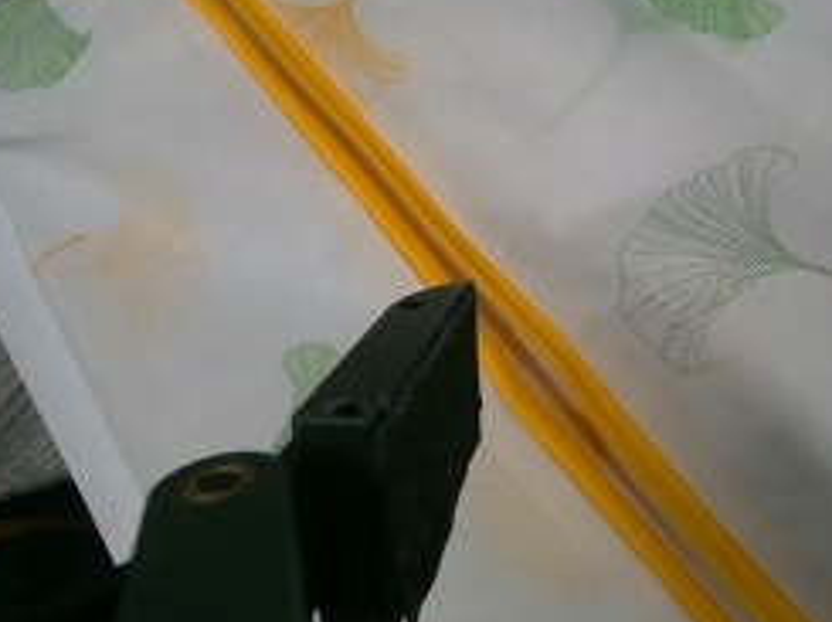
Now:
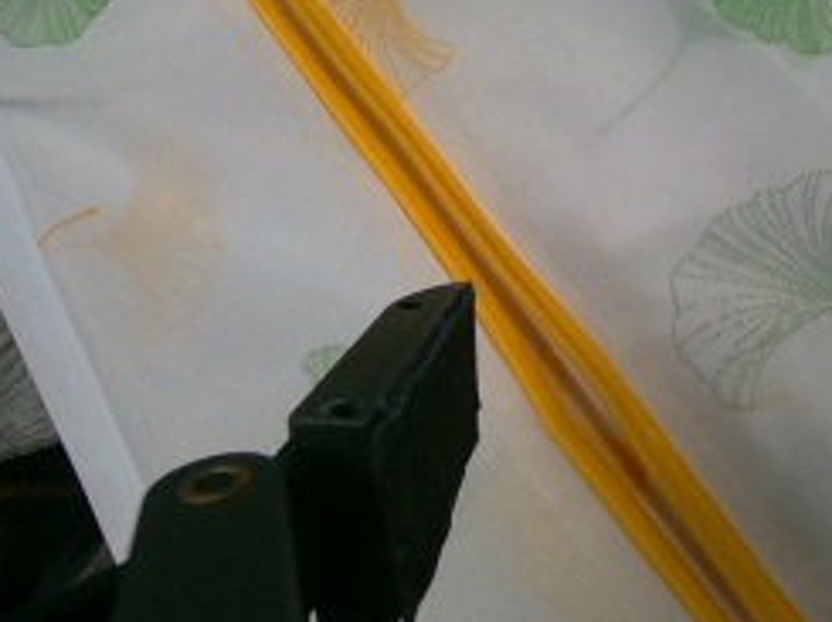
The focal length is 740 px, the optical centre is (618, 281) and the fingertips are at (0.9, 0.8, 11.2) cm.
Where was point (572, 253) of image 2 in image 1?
[526, 240]
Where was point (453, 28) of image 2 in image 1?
[407, 41]
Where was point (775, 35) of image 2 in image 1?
[708, 25]
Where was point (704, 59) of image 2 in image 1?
[643, 52]
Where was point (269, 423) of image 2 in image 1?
[254, 422]
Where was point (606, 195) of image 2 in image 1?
[555, 184]
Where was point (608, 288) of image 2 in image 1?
[560, 269]
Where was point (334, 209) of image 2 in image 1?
[305, 217]
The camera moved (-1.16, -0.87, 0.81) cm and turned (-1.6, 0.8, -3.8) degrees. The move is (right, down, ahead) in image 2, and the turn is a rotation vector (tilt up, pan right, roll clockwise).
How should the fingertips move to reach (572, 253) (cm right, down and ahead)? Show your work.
Same point in image 1: (526, 240)
Lens distortion: small
With the camera's turn undone = (526, 240) rotated by (1.6, -0.8, 3.8) degrees = (519, 213)
Parallax in x = 519 - 572 = -53 px
Pixels from centre = 519 - 618 = -99 px
Depth = (focal length * move right - pixels from centre * move ahead) / parallax = (740 * (-1.16) - (-99) * 0.81) / (-53) = (-858.4 - (-80.19)) / (-53) = -778.21 / (-53) = 14.7 cm
Right of the camera = (x - centre x) * depth / focal length = (572 - 618) * 14.7 / 740 = -0.9 cm
Down from the camera = (y - centre y) * depth / focal length = (253 - 281) * 14.7 / 740 = -0.6 cm
From the fingertips = (right, down, depth) - fingertips = (-0.9, -0.6, 14.7) - (0.9, 0.8, 11.2) = (-1.8, -1.4, 3.5) cm
If I closed now, would that point be between the fingertips? no
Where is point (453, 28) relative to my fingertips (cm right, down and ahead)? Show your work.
Same point in image 1: (407, 41)
Lens distortion: small
With the camera's turn undone = (407, 41) rotated by (1.6, -0.8, 3.8) degrees = (411, 3)
Parallax in x = 411 - 453 = -42 px
Pixels from centre = 411 - 618 = -207 px
Depth = (focal length * move right - pixels from centre * move ahead) / parallax = (740 * (-1.16) - (-207) * 0.81) / (-42) = (-858.4 - (-167.67)) / (-42) = -690.73 / (-42) = 16.4 cm
Right of the camera = (x - centre x) * depth / focal length = (453 - 618) * 16.4 / 740 = -3.7 cm
Down from the camera = (y - centre y) * depth / focal length = (28 - 281) * 16.4 / 740 = -5.6 cm
From the fingertips = (right, down, depth) - fingertips = (-3.7, -5.6, 16.4) - (0.9, 0.8, 11.2) = (-4.6, -6.4, 5.2) cm
If I closed now, would that point be between the fingertips? no
